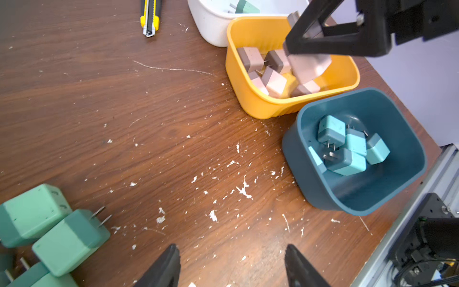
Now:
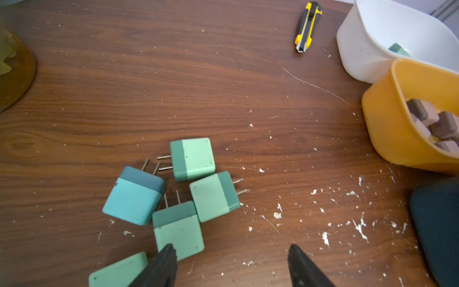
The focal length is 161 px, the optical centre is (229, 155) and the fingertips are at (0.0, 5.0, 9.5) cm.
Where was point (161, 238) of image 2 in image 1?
out of view
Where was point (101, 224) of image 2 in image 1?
out of view
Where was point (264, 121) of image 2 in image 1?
[124, 130]
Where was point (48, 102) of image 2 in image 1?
out of view
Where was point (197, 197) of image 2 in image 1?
[44, 255]
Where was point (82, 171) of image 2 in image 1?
out of view
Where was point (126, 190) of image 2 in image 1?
out of view
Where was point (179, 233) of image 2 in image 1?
out of view
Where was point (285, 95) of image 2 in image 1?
[144, 92]
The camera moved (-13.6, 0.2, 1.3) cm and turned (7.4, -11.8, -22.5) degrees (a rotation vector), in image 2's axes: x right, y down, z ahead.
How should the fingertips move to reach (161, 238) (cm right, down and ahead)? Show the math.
Match in image 1: out of view, so can't triangulate
Depth by eye ≈ 14.9 cm
Right of the camera ≈ -6.3 cm
Down from the camera ≈ 7.1 cm
Offset = (right, down, depth) - fingertips = (-6.3, 7.1, 14.9) - (0.0, 5.0, 9.5) = (-6.3, 2.1, 5.4) cm
If I closed now, would that point be between the fingertips? no
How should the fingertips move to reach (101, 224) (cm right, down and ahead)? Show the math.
Match in image 1: out of view, so can't triangulate
Depth by eye ≈ 16.5 cm
Right of the camera ≈ -13.2 cm
Down from the camera ≈ 6.5 cm
Offset = (right, down, depth) - fingertips = (-13.2, 6.5, 16.5) - (0.0, 5.0, 9.5) = (-13.2, 1.5, 7.0) cm
If I closed now, would that point be between the fingertips? no
